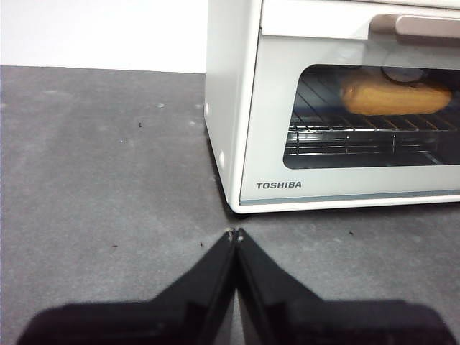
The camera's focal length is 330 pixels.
Q: Gripper-frame vertical error to the oven handle seen at (422, 28)? [centimetres] Round it.
A: up by 8
Q: How far should the hand move laterally to line up with the oven handle seen at (422, 28)? [centimetres] Round it.
A: right by 11
Q: Distance of the oven handle seen at (422, 28) from the lens? [centimetres] Round it.
A: 20
